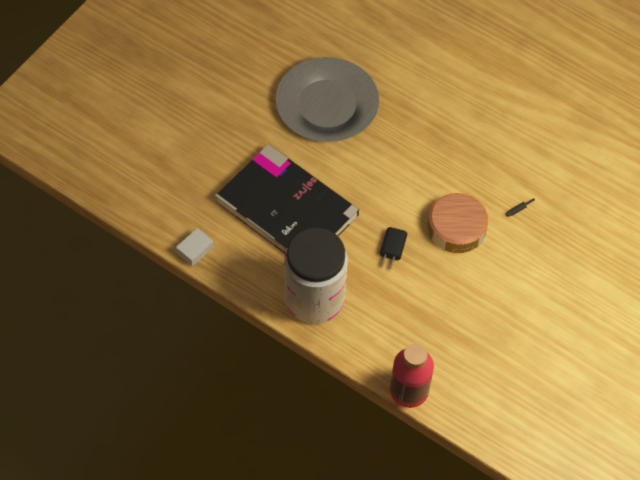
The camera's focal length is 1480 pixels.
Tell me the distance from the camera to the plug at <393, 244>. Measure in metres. 2.11m
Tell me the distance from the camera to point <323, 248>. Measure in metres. 1.97m
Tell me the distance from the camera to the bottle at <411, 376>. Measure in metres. 1.93m
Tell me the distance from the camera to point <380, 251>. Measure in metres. 2.11m
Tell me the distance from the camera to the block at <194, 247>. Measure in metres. 2.10m
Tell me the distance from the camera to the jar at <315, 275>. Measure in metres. 1.95m
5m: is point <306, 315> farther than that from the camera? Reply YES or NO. NO
